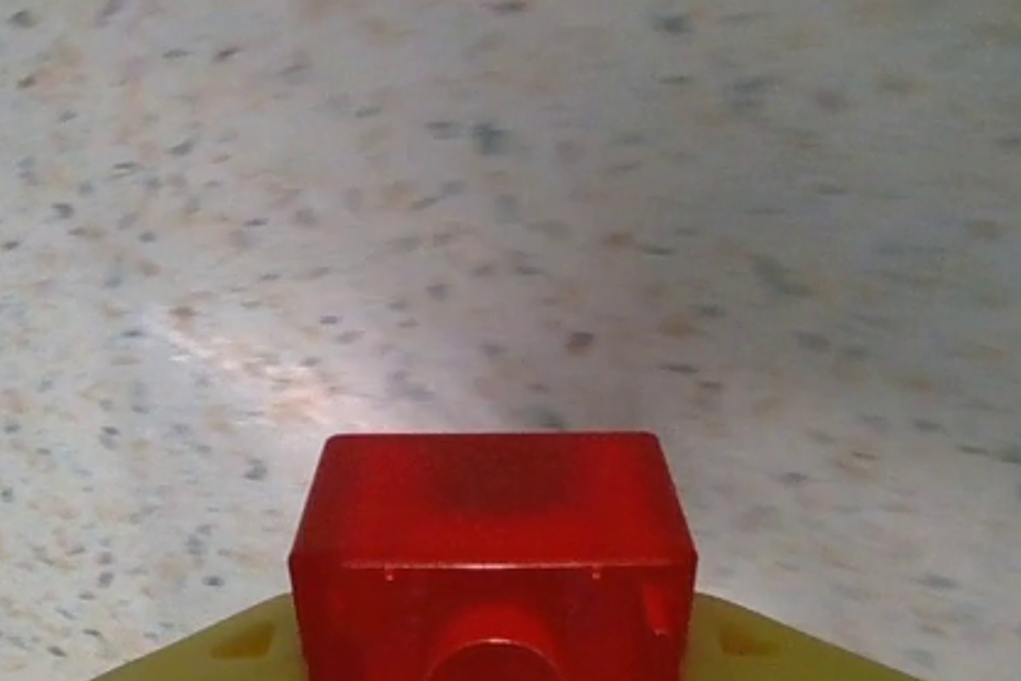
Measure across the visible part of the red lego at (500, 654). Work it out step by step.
True size ≈ 3.0 cm
Opposite edges: (304, 654), (681, 654)
Size in pixels = 681 − 304 = 377 px
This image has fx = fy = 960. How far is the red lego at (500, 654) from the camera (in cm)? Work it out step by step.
Depth = focal length × true size / size in pixels = 960 × 3.0 / 377 = 7.6 cm
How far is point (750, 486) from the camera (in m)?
0.13
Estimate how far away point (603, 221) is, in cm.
12.2
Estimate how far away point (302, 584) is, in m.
0.07
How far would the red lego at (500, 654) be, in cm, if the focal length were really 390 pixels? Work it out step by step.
Depth = focal length × true size / size in pixels = 390 × 3.0 / 377 = 3.1 cm
